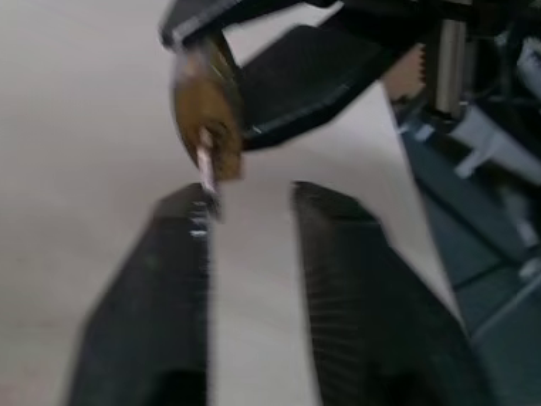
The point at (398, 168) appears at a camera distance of 35.8 centimetres.
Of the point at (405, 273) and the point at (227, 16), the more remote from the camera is the point at (227, 16).
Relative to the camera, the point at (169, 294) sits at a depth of 6.8 centimetres.
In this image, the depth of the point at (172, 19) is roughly 10.3 centimetres.
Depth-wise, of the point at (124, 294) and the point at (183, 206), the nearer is the point at (124, 294).
